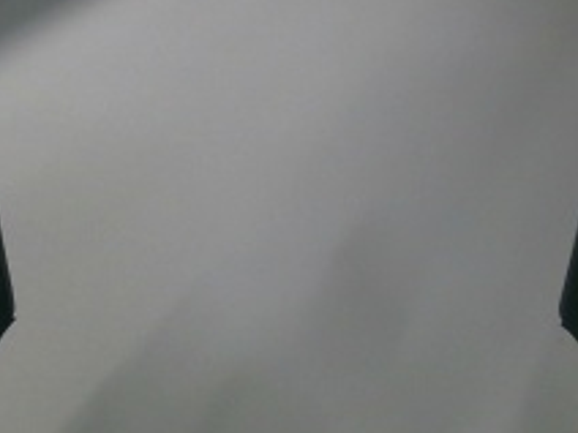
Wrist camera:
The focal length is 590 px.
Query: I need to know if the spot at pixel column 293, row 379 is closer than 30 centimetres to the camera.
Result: yes
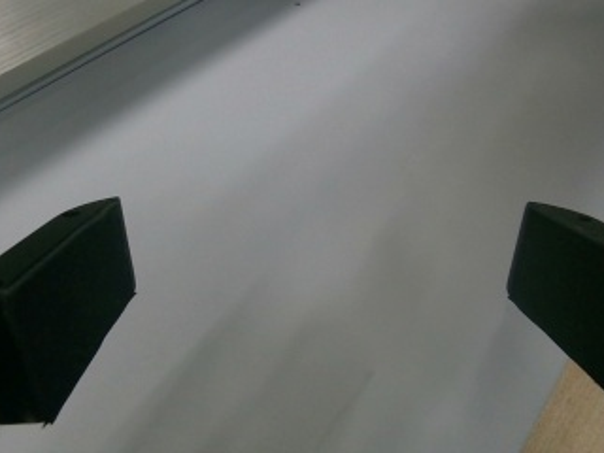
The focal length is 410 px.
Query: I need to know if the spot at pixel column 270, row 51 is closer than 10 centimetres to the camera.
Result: no
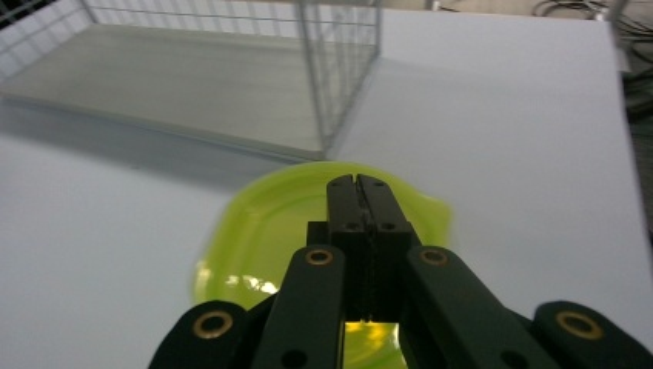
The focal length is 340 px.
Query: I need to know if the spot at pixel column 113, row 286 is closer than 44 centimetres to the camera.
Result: yes
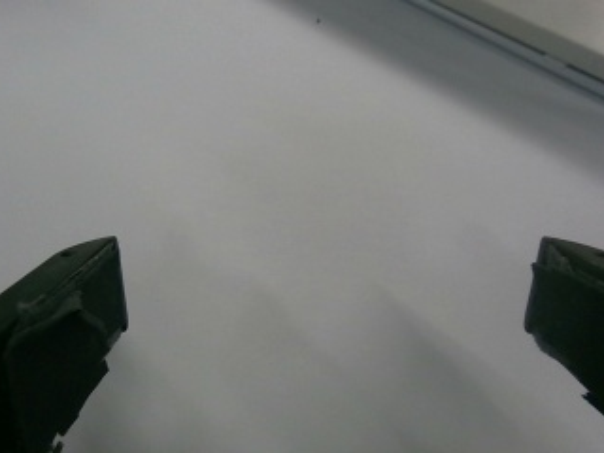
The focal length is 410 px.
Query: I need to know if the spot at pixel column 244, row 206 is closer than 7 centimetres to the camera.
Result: no
